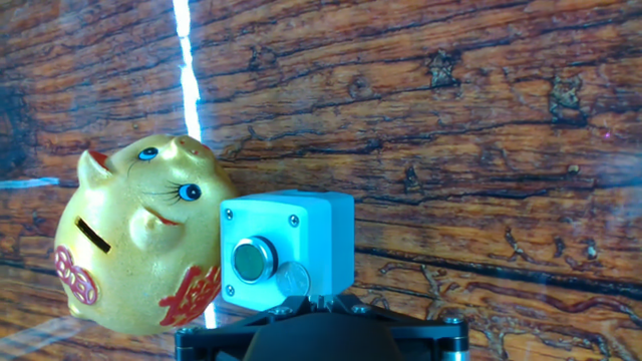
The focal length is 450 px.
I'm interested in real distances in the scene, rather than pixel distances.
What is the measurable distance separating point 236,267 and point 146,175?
0.295ft

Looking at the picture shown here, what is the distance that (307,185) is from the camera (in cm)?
36.3

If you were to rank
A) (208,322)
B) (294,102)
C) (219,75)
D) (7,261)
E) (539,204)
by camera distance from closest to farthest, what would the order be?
(539,204), (294,102), (219,75), (208,322), (7,261)

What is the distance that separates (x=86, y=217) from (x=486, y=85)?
279 millimetres

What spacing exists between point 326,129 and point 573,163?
0.555 ft

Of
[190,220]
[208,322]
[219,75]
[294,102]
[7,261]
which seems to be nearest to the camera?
[190,220]

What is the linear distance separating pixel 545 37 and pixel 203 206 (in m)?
0.245

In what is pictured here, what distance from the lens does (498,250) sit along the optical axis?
0.986ft

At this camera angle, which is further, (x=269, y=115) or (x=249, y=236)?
(x=269, y=115)

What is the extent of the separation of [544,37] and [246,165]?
24.1cm

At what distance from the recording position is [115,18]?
444mm

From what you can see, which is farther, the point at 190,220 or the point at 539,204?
the point at 190,220

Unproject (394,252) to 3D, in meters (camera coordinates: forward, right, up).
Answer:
(0.334, 0.051, -0.048)

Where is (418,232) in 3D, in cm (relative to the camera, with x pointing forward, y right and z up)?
(32.4, 6.7, -3.2)

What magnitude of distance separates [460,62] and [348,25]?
88mm

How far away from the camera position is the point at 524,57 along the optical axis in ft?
0.925

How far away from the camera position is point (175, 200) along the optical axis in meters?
0.309

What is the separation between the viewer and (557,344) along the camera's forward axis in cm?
28.9

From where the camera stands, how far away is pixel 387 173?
13.01 inches

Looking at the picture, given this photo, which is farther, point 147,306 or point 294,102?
point 294,102

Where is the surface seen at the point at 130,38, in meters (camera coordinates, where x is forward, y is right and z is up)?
(0.437, -0.186, 0.143)

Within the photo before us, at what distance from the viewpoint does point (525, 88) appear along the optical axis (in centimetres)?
28.4

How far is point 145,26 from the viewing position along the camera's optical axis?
42.7 cm
